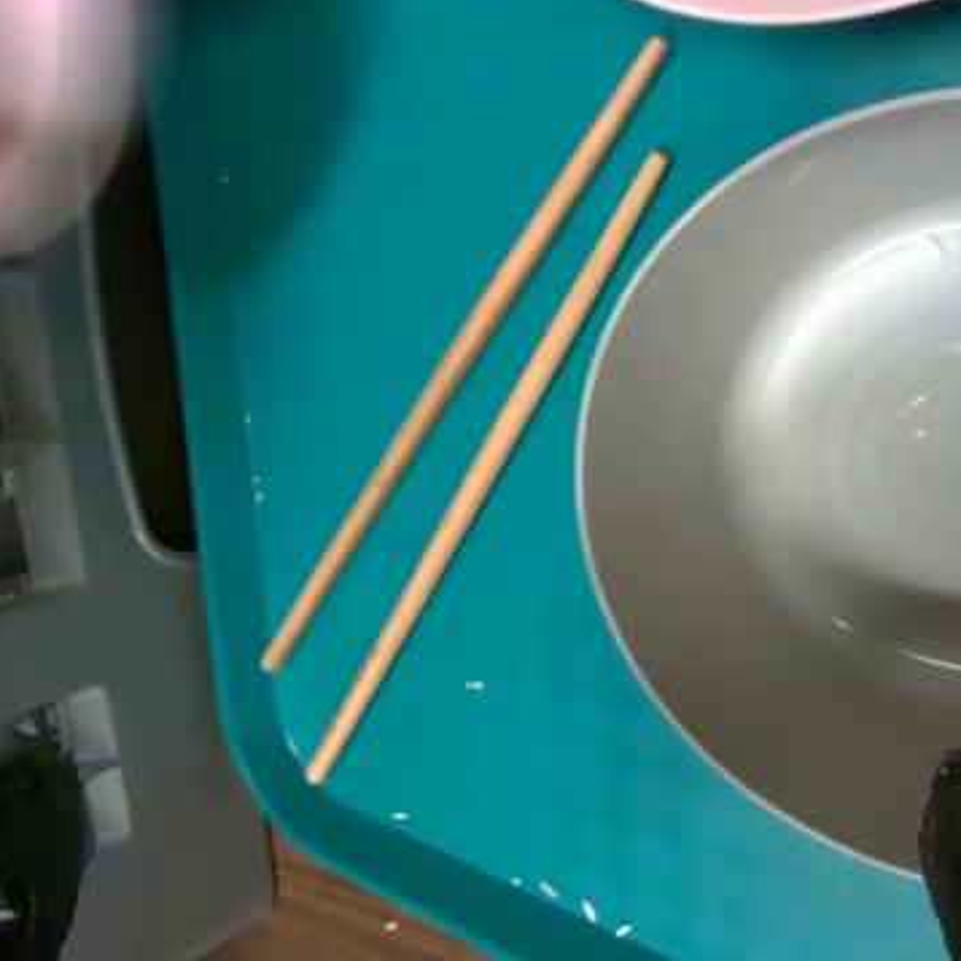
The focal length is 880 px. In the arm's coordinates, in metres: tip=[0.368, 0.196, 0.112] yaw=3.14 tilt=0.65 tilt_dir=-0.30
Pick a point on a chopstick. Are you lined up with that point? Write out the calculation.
Chopstick: at (582, 297)
Where the gripper would land, going straight down: (809, 540)
Error right in the picture: about -0.060 m
Error up in the picture: about 0.047 m
Picture right, in the arm's axes = (cos(yaw), sin(yaw)) = (cos(3.14), sin(3.14)) = (-1.000, 0.002)
Picture up, in the arm's axes = (-sin(yaw), cos(yaw)) = (-0.002, -1.000)
Move = error right * picture right + error up * picture up = -0.060 * (-1.000, 0.002) + 0.047 * (-0.002, -1.000) = (0.060, -0.047) m
Target = tip + move = (0.368, 0.196) + (0.060, -0.047) = (0.428, 0.149) m
Length of the move = sqrt(0.060^2 + (-0.047)^2) = 0.076 m
Lined up (within 0.02 m)? 0.076 >= 0.02, so no
